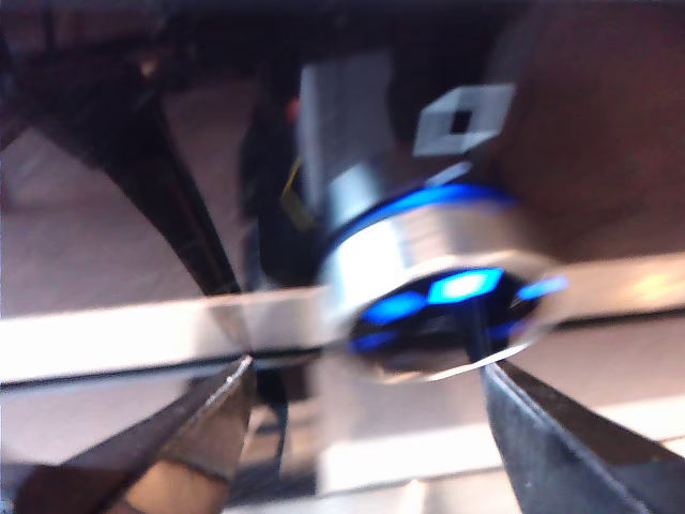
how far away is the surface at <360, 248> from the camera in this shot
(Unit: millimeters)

97 millimeters

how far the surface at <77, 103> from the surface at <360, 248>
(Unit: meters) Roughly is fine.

0.05 meters

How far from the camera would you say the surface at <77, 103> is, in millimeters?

72 millimeters

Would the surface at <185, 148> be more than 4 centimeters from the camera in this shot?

Yes

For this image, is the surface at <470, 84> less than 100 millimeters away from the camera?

Yes

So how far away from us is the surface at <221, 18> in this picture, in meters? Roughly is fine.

0.07 meters

